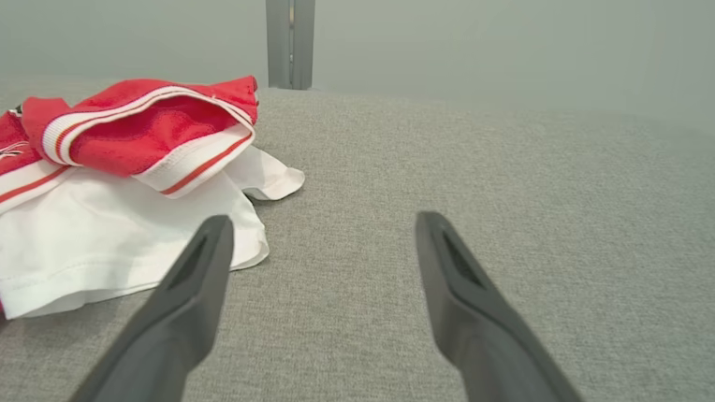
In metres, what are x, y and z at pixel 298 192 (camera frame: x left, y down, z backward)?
(0.038, -0.005, -0.291)

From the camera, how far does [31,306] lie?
172 mm

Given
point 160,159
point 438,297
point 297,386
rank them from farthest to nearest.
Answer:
point 160,159, point 297,386, point 438,297

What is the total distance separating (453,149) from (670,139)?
217 mm

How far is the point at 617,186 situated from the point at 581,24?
49.0cm

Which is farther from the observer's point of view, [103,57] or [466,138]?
[103,57]

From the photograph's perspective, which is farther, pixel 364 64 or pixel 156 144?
pixel 364 64

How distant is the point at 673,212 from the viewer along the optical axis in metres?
0.33

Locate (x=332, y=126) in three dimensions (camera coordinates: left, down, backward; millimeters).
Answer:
(20, -61, -378)

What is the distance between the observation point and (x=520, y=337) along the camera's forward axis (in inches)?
3.04

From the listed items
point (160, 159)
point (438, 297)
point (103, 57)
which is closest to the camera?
point (438, 297)

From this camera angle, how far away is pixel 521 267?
262 millimetres

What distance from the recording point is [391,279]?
24.1cm

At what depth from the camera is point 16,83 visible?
404 mm

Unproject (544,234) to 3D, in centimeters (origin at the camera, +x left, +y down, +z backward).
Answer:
(-11.0, 2.0, -28.8)

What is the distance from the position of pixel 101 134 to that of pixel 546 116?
380mm

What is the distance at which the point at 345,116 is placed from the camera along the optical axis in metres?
0.40

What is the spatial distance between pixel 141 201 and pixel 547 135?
33.0cm

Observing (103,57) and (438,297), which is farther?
(103,57)

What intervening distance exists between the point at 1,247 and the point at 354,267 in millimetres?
162

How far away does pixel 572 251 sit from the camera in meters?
0.28

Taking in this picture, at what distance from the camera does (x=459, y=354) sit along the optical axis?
86 mm

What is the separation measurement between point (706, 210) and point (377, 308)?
25.7 cm
